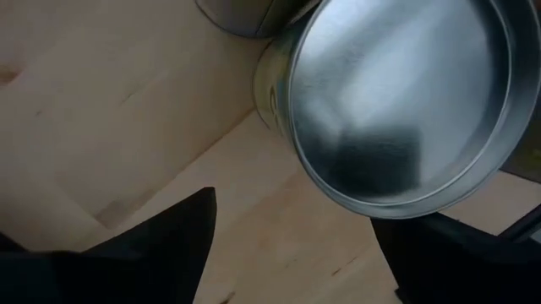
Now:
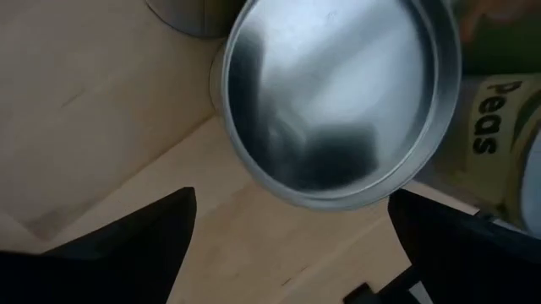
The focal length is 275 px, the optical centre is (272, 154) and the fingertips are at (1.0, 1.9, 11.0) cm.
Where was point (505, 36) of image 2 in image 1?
out of view
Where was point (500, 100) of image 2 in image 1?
out of view
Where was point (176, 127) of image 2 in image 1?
[222, 122]
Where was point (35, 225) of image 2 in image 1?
[102, 215]
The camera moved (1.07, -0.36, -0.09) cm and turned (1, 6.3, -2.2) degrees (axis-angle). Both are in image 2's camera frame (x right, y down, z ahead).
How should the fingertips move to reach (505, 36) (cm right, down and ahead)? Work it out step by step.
Same point in image 1: out of view, so can't triangulate
Estimated depth ≈ 13.4 cm
Right of the camera ≈ 11.6 cm
Down from the camera ≈ -5.8 cm
From the fingertips = (right, down, depth) - fingertips = (11.6, -5.8, 13.4) - (1.0, 1.9, 11.0) = (10.6, -7.7, 2.4) cm
Would closing now pinch that exact spot? no
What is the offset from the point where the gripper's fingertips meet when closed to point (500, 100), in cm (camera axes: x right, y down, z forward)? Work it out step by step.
Same point in image 1: out of view, so can't triangulate
Estimated depth ≈ 10.6 cm
Right of the camera = (x - centre x) × depth / focal length = (500 - 272) × 10.6 / 275 = 8.8 cm
Down from the camera = (y - centre y) × depth / focal length = (100 - 154) × 10.6 / 275 = -2.1 cm
From the fingertips = (right, down, depth) - fingertips = (8.8, -2.1, 10.6) - (1.0, 1.9, 11.0) = (7.8, -4.0, -0.4) cm
Would closing now pinch that exact spot? no
